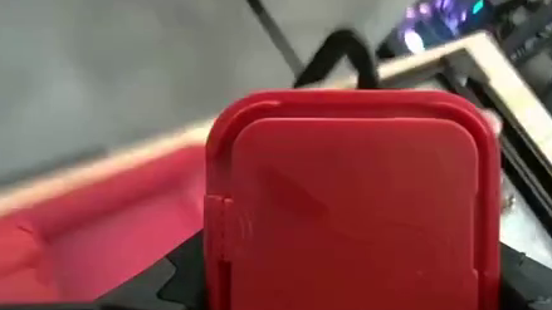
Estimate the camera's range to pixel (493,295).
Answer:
I'd say 2.6 inches.
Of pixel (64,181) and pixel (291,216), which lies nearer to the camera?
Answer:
Should be pixel (291,216).
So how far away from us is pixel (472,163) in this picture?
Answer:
Depth: 2.6 inches.
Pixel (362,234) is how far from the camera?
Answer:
2.6 inches from the camera.
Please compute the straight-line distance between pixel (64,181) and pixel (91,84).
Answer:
I'd say 44.7 inches.
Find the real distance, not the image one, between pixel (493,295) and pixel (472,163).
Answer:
0.9 inches
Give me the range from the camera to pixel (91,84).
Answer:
Pixel (91,84) sits about 52.5 inches away.
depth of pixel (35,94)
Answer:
49.5 inches.
